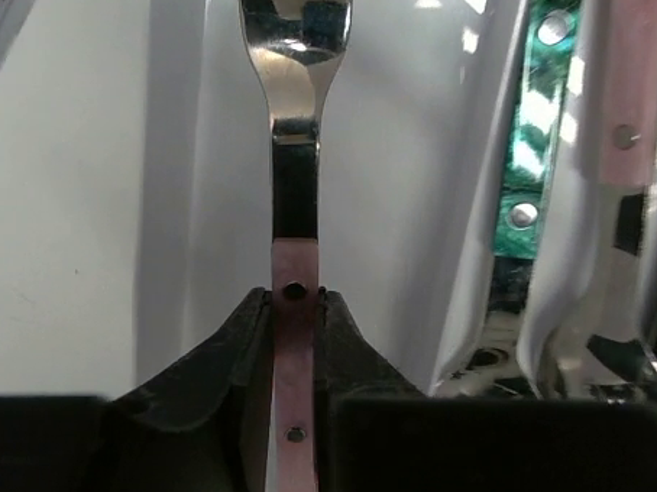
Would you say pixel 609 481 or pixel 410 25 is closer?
pixel 609 481

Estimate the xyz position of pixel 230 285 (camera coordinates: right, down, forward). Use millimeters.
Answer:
(-31, 13, 180)

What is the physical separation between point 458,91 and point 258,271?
79mm

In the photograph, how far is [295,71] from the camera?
0.418 ft

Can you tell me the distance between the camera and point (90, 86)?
0.167 meters

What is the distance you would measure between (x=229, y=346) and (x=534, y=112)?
95 millimetres

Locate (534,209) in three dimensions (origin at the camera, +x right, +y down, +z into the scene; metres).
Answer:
(0.054, -0.010, 0.150)

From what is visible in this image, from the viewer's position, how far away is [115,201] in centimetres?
17.7

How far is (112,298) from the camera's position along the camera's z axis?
7.43 inches

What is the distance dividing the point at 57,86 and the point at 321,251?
94mm

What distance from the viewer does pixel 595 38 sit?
14.3 cm

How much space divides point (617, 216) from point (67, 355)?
18.1cm

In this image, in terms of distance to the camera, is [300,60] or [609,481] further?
[300,60]

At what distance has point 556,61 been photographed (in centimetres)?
13.9

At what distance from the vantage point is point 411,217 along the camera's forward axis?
0.165m

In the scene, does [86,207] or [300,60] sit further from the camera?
[86,207]

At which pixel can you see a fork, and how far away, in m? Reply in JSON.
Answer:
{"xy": [295, 366], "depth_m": 0.143}

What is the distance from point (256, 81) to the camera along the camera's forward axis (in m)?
0.158
